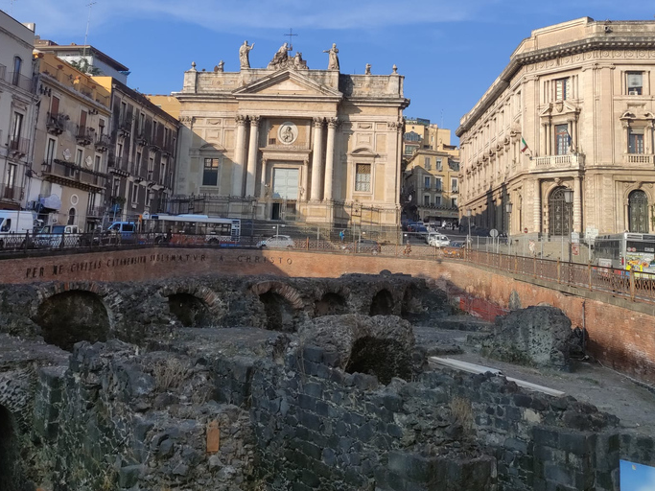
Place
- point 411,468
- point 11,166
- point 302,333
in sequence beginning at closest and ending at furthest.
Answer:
point 411,468 → point 302,333 → point 11,166

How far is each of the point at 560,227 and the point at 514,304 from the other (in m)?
19.5

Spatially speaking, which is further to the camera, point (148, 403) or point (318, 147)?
point (318, 147)

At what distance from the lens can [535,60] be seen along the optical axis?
38.6 m

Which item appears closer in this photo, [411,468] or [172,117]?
[411,468]

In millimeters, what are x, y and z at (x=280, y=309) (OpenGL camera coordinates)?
(-1834, -2486, -18944)

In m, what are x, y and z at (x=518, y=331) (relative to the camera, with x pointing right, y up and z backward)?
(5.36, -2.41, -13.67)

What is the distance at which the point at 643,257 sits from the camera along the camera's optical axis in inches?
795

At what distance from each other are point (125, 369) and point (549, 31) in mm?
41635

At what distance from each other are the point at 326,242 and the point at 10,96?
20755 millimetres

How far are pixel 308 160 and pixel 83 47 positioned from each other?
86.5 ft

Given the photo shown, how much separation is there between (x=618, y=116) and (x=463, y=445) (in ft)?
125

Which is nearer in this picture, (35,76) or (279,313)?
(279,313)

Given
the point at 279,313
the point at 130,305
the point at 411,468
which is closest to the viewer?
the point at 411,468

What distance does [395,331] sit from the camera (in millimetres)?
9624

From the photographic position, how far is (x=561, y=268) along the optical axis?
17.1 meters

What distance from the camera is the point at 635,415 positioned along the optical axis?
898cm

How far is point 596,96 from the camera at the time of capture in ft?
119

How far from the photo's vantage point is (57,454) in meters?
8.17

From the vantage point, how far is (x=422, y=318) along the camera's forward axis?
25.5 metres

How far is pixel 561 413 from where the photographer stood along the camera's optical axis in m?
6.62

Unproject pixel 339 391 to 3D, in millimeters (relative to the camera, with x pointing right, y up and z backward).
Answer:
(166, -2122, -7056)

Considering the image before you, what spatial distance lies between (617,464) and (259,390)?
5357 millimetres
